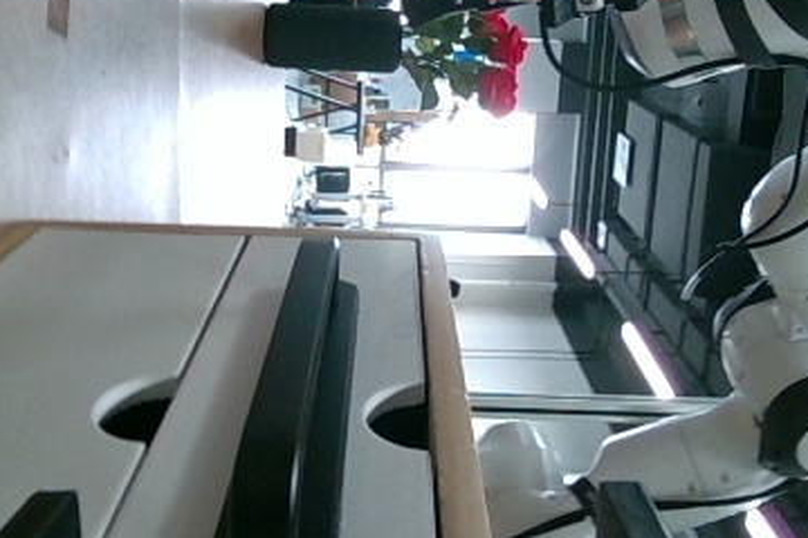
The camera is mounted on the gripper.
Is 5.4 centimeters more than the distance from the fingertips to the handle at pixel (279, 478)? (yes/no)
Yes.
